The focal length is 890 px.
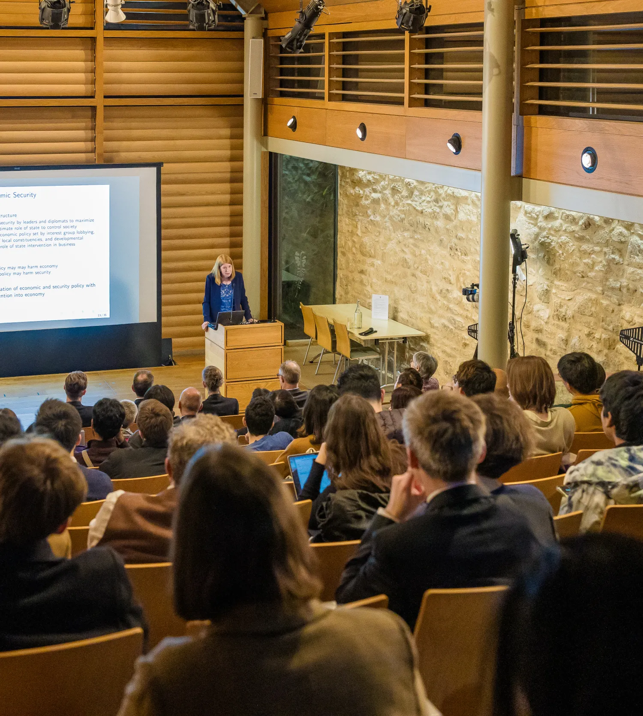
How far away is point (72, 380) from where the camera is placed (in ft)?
20.0

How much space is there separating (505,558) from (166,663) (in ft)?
3.81

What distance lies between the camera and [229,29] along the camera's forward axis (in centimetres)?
1080

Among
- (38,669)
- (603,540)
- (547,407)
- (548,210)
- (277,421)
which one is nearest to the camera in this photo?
(603,540)

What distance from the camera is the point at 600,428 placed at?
4.62 meters

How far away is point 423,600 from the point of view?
206 centimetres

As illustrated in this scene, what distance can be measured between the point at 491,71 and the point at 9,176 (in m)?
5.50

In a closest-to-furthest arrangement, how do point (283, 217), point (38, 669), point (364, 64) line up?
1. point (38, 669)
2. point (364, 64)
3. point (283, 217)

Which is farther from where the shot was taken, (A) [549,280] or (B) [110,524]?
(A) [549,280]

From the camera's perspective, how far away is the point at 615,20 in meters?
5.77

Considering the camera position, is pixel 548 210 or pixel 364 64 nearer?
pixel 548 210

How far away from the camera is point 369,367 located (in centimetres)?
489

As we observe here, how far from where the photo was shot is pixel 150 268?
10188mm

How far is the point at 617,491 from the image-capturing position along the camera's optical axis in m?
3.01

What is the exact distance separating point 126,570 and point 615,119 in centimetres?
469

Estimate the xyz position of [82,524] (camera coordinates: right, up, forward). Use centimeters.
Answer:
(-96, -67, 355)

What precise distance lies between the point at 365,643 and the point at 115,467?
10.5ft

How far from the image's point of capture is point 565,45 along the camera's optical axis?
20.1 feet

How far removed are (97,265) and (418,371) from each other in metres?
5.16

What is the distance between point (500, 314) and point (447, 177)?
1.38 meters

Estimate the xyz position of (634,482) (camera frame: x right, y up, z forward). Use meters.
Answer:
(1.06, -0.42, 3.01)

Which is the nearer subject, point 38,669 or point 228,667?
point 228,667

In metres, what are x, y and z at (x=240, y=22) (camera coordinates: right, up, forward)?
(-0.98, 4.09, 10.80)
